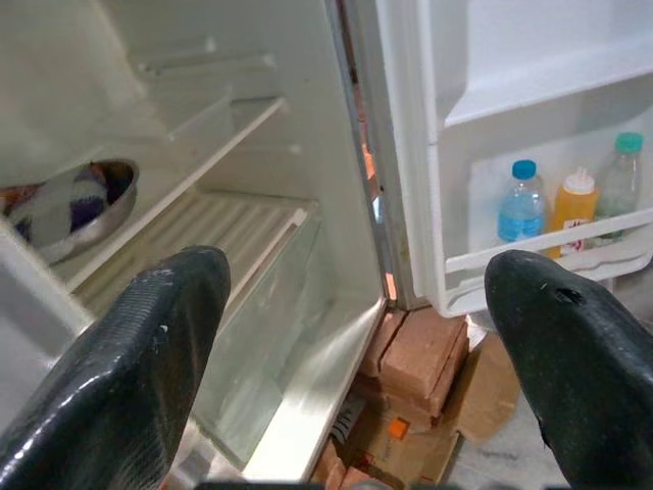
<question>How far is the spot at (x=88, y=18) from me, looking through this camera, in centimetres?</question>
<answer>Roughly 55.3 centimetres.</answer>
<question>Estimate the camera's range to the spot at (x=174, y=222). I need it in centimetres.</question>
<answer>I'd estimate 65.6 centimetres.</answer>
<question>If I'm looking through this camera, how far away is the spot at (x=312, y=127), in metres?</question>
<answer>It's roughly 0.574 metres from the lens.</answer>
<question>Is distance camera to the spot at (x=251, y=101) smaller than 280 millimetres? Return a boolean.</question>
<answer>False</answer>
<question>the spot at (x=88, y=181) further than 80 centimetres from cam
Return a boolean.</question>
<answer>False</answer>
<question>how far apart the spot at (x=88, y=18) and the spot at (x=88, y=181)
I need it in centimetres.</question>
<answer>Just about 29.6 centimetres.</answer>
